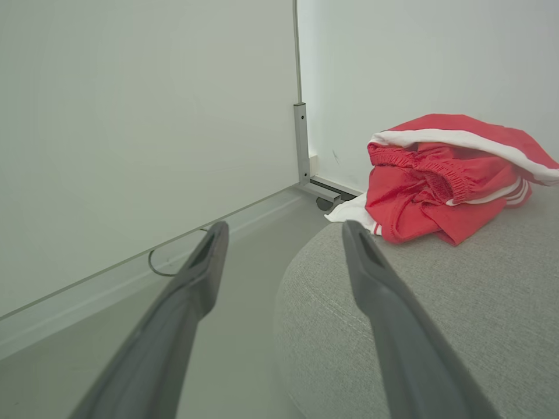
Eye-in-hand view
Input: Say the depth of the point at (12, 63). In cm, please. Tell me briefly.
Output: The camera is separated from the point at (12, 63) by 52.5 cm.
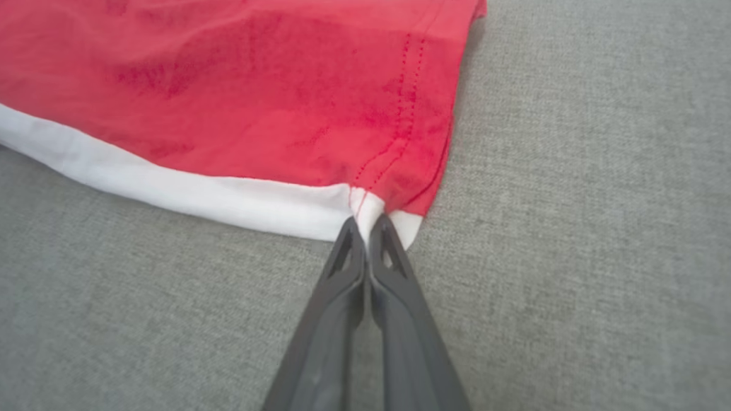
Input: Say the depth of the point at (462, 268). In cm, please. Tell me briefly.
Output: The camera is separated from the point at (462, 268) by 9.5 cm.
